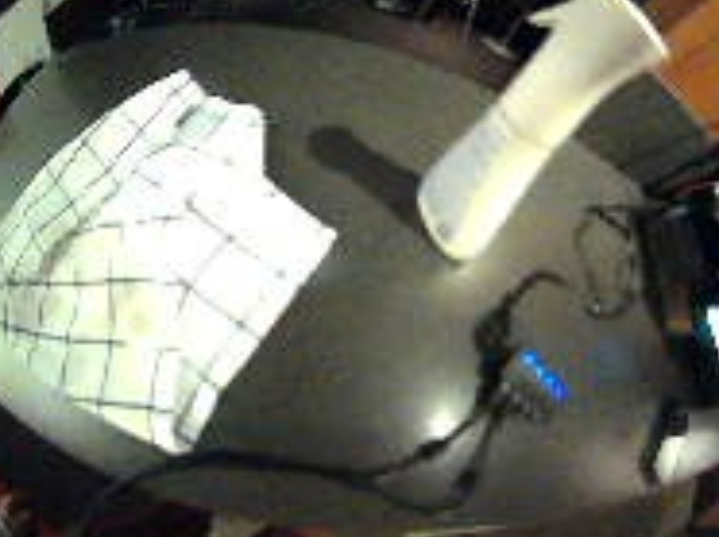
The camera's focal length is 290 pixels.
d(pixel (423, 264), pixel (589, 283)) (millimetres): 246
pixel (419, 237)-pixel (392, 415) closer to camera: pixel (392, 415)
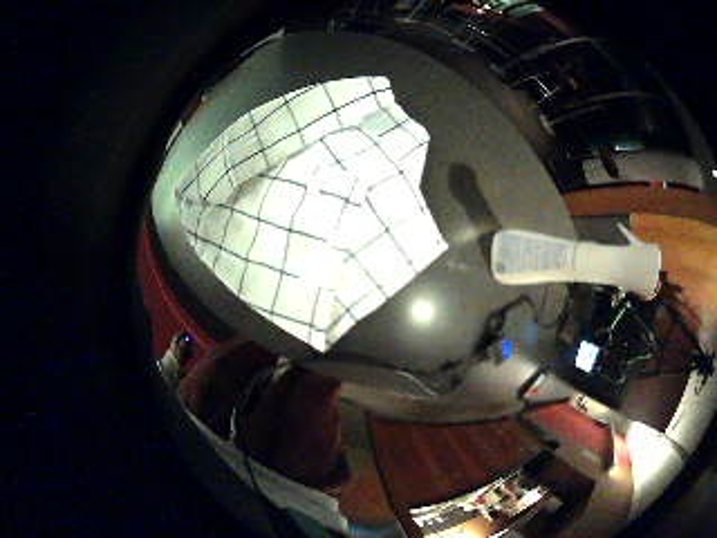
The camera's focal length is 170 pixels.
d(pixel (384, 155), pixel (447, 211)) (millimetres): 127
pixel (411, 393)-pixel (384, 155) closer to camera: pixel (384, 155)
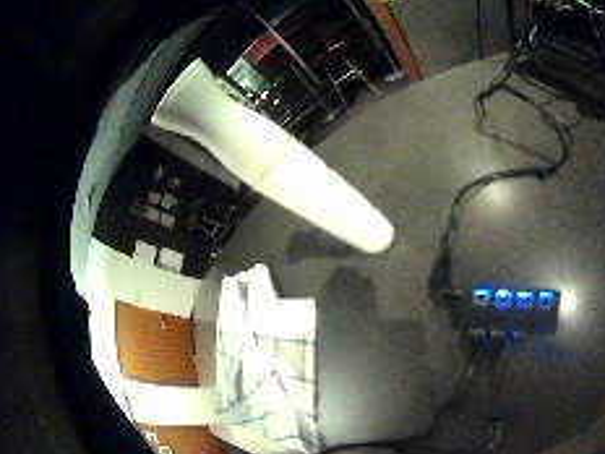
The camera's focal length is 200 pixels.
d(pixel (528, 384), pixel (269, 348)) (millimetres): 372
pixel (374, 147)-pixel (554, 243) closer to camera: pixel (554, 243)
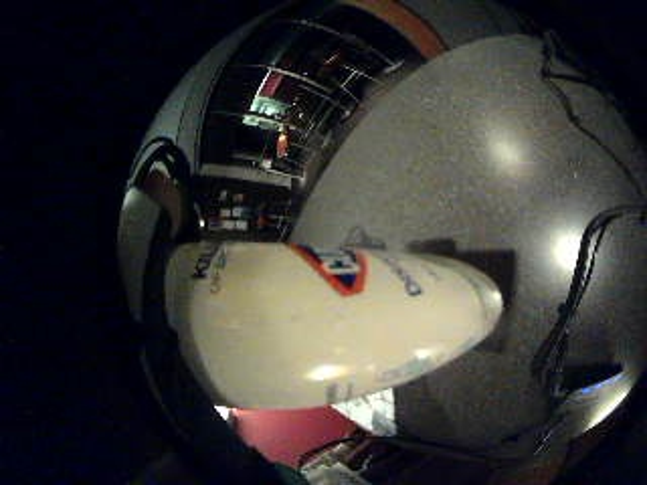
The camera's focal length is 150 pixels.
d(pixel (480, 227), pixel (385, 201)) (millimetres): 124
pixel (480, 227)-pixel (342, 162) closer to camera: pixel (480, 227)
